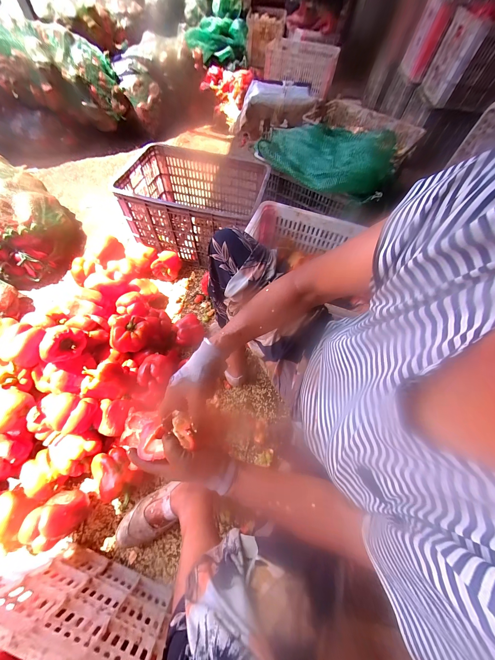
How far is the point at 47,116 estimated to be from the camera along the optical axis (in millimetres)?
1206

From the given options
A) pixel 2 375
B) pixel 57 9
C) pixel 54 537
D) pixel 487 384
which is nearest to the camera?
pixel 487 384

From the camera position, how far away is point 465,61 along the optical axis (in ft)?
3.702

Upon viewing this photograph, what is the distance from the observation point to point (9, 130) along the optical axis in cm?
126.2

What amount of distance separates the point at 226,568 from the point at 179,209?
898 millimetres

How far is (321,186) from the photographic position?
0.850 m

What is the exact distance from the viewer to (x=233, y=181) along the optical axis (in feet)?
3.222

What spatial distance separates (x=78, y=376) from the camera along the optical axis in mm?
643

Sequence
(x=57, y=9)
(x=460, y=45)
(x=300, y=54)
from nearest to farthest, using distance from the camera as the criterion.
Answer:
(x=460, y=45) → (x=57, y=9) → (x=300, y=54)

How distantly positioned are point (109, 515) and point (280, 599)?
21.13 inches

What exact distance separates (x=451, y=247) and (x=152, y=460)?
442mm

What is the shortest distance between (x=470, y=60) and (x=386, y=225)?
174.3 cm

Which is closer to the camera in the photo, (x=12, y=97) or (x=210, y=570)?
(x=210, y=570)

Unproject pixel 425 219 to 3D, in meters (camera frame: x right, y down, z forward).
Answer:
(0.155, -0.096, 0.204)

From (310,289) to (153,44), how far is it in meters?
2.295

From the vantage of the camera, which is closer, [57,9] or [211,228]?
[211,228]

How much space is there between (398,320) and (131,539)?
74.6cm

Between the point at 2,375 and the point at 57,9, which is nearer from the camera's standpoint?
the point at 2,375

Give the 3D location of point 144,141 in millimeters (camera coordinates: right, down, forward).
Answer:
(-698, -1277, 1586)

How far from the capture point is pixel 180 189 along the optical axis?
1.133 metres

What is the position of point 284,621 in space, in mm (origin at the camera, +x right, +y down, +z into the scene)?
(44, 339, 272)

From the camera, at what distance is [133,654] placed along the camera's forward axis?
0.352 meters

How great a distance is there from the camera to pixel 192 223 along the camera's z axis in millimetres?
842
